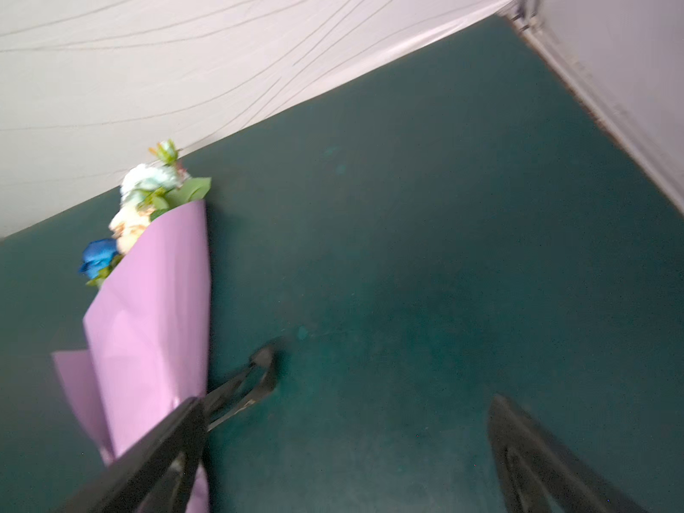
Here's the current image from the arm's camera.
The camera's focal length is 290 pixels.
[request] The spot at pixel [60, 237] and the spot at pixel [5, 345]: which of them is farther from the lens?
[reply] The spot at pixel [60, 237]
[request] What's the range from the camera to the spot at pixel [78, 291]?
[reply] About 19.1 inches
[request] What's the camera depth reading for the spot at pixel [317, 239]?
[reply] About 14.8 inches
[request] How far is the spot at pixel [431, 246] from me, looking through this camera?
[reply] About 12.7 inches
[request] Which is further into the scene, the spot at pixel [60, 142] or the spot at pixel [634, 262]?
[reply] The spot at pixel [60, 142]
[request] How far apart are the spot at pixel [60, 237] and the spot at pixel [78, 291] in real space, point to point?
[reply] About 6.5 inches
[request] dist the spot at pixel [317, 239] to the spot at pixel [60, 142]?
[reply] About 21.4 inches
